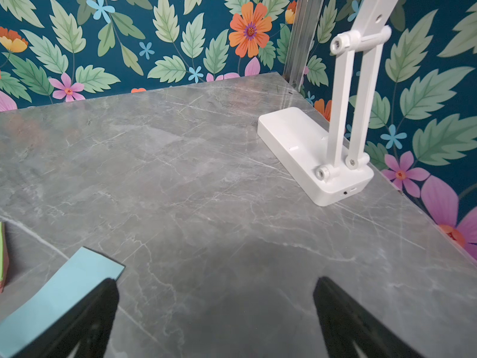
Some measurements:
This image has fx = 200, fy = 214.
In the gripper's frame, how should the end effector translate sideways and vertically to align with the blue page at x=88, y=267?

left: 0.110 metres; down: 0.062 metres

